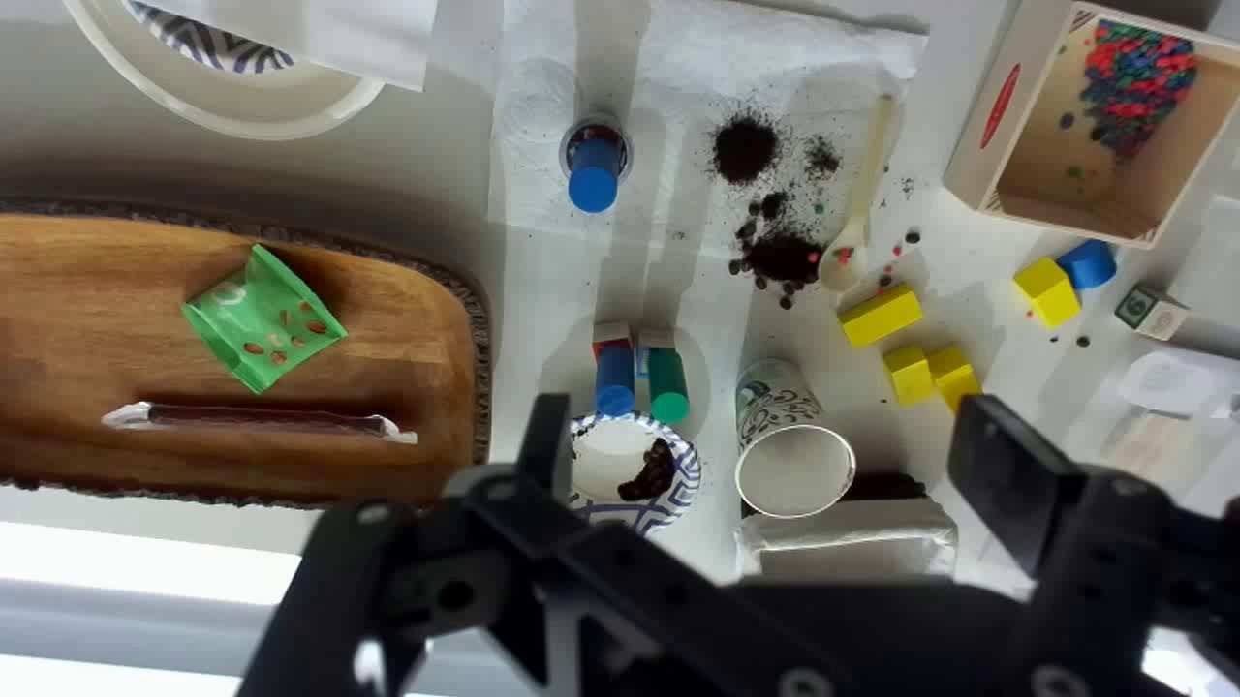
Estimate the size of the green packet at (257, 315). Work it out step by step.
Physical span ≈ 8.1 cm
Endpoints: (225, 278), (298, 364)
Apparent span = sqrt((298 - 225)^2 + (364 - 278)^2) = 113 px
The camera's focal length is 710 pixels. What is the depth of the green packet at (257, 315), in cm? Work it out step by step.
Distance = focal length * physical span / apparent span = 710 * 8.1 / 113 = 50.9 cm
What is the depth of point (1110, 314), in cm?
57.8
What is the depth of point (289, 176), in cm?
52.0
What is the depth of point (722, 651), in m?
0.07
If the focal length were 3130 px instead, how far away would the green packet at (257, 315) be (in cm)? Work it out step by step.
Distance = focal length * physical span / apparent span = 3130 * 8.1 / 113 = 224.4 cm
